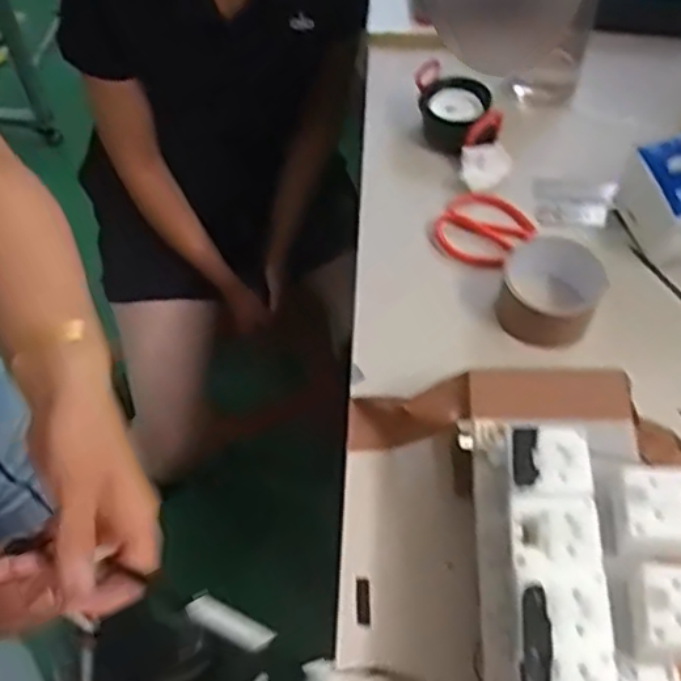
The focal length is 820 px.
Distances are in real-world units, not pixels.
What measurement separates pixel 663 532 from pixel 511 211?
0.387 m

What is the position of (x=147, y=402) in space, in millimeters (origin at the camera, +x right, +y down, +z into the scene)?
(-319, 103, 1348)

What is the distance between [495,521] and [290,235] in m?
0.843

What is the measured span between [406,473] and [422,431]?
3.4 centimetres

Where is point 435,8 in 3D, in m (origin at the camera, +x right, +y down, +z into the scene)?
(0.107, -0.374, 0.937)

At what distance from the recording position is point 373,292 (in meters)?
0.743

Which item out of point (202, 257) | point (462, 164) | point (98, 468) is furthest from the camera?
point (202, 257)

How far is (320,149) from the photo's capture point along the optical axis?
4.098 ft

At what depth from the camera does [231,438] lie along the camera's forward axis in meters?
1.419

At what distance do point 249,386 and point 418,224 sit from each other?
65.8 centimetres

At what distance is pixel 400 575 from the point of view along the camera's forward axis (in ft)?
1.952

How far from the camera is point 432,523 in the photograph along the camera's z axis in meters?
0.606

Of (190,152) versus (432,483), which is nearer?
(432,483)

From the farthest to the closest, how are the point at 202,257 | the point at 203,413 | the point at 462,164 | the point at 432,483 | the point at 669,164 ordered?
the point at 203,413 → the point at 202,257 → the point at 462,164 → the point at 669,164 → the point at 432,483

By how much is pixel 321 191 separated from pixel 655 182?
0.651m

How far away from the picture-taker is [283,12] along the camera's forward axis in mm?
1086

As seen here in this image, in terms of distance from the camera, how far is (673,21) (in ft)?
3.042

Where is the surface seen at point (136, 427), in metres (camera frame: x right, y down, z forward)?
(-0.341, 0.146, 1.363)

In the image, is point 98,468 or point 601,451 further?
point 601,451

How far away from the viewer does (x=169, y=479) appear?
142.9 centimetres

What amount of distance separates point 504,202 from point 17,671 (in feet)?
2.314

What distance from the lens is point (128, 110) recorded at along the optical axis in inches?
43.08

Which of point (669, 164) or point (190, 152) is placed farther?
point (190, 152)
